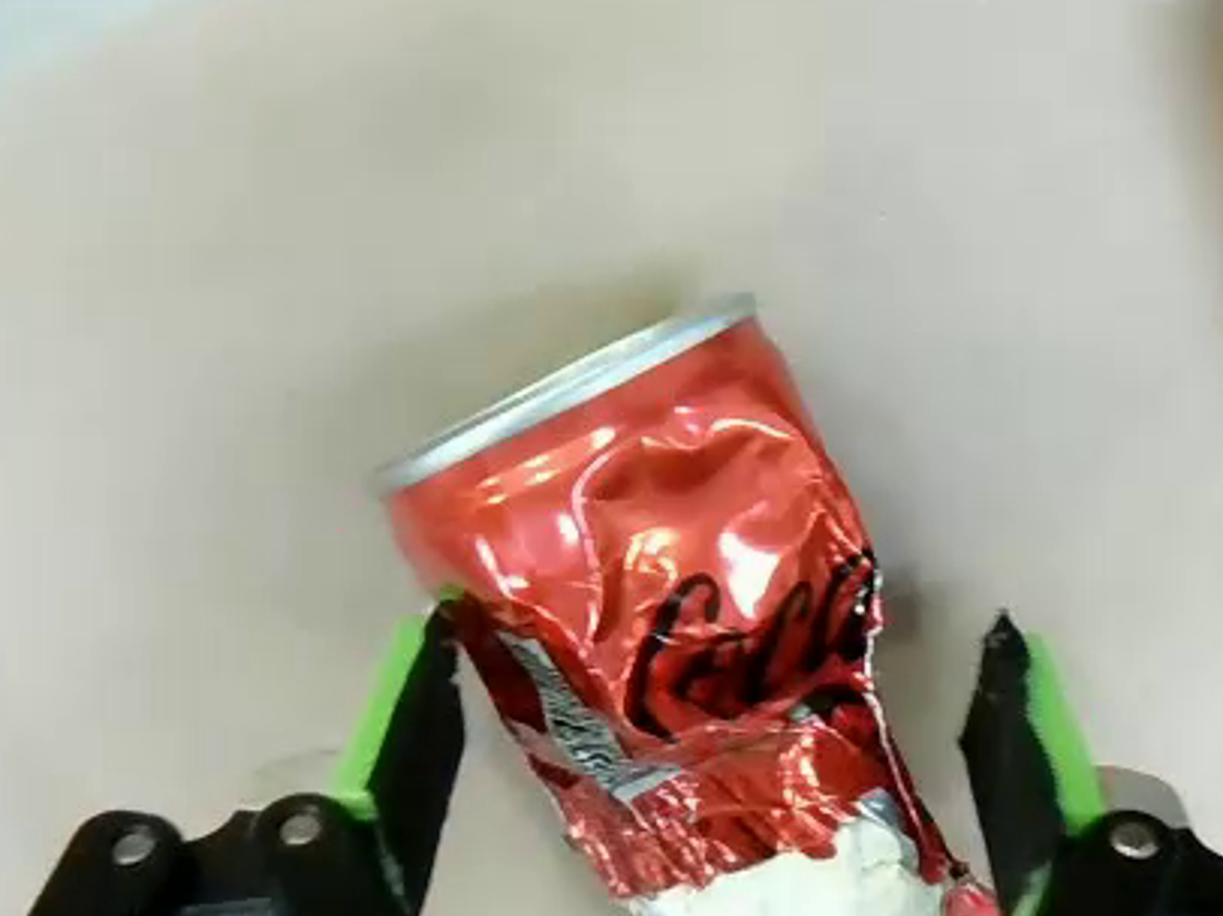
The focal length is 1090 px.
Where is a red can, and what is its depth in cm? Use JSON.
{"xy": [643, 522], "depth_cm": 11.7}
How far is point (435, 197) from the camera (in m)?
0.153
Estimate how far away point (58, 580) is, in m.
0.167
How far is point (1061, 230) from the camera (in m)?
0.152
